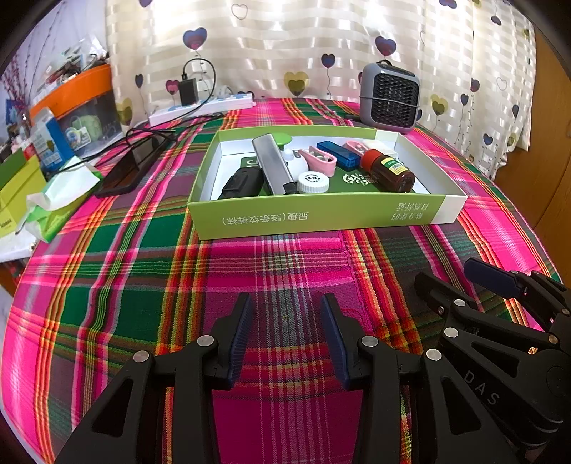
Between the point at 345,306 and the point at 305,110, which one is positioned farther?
the point at 305,110

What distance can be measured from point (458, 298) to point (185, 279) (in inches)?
6.65

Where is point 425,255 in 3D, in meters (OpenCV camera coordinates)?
(0.113, 0.010, 0.151)

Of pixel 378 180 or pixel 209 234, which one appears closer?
pixel 209 234

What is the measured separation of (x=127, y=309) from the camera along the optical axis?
0.117 metres

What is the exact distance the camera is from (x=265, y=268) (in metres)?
0.144

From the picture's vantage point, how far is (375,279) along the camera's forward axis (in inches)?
5.42

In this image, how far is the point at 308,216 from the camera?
151mm

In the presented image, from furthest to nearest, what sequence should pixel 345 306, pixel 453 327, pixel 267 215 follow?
pixel 267 215 > pixel 345 306 > pixel 453 327

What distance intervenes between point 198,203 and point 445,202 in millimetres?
197

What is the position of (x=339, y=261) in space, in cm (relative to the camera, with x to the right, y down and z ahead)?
(3.7, 1.3, 14.8)

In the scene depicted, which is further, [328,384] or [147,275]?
[147,275]

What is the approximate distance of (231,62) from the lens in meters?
0.406

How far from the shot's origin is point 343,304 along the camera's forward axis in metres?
0.126

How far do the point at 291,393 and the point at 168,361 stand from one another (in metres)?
0.062

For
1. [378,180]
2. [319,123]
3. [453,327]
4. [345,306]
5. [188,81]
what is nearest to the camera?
[453,327]

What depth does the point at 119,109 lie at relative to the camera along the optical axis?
13.51 inches

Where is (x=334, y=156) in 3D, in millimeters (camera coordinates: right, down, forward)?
(54, -96, 227)

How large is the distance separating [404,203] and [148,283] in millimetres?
198

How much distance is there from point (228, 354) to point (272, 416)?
4.7 centimetres

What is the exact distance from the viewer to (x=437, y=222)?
0.566 feet

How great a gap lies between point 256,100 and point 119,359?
1.946ft

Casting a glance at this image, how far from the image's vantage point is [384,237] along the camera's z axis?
0.535ft
